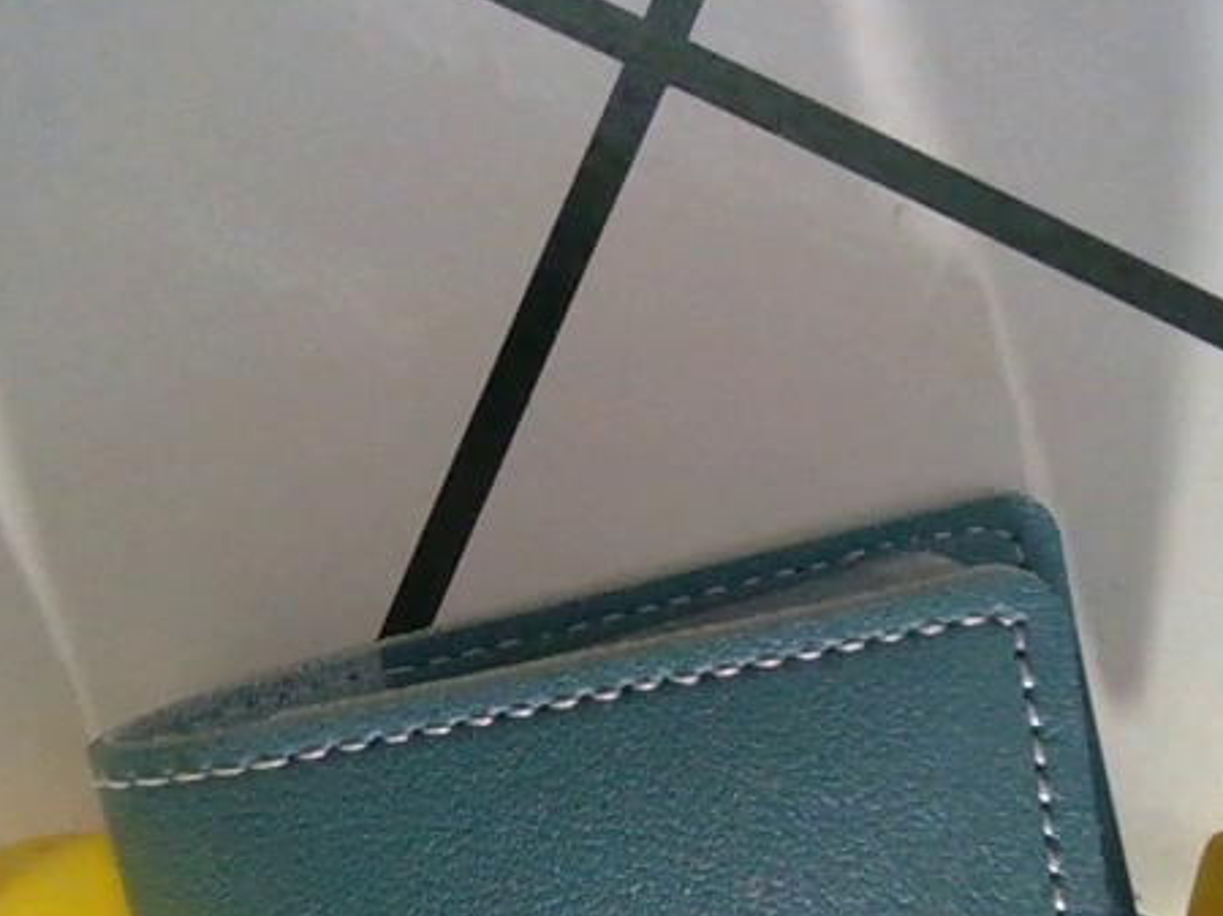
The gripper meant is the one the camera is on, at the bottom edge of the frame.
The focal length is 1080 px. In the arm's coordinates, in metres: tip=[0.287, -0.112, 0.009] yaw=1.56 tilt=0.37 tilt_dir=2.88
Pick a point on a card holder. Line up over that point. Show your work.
Card holder: at (623, 895)
Spot straight below the gripper: (657, 884)
Error right in the image ≈ -0.003 m
Error up in the image ≈ 0.006 m
Image right, in the arm's axes = (cos(yaw), sin(yaw)) = (cos(1.56), sin(1.56)) = (0.011, 1.000)
Image up, in the arm's axes = (-sin(yaw), cos(yaw)) = (-1.000, 0.011)
Move = error right × image right + error up × image up = -0.003 × (0.011, 1.000) + 0.006 × (-1.000, 0.011) = (-0.006, -0.003) m
Goal = tip + move = (0.287, -0.112) + (-0.006, -0.003) = (0.281, -0.115) m
Length of the move = √((-0.006)² + (-0.003)²) = 0.007 m
Lined up already (within 0.02 m)? 0.007 < 0.02, so yes
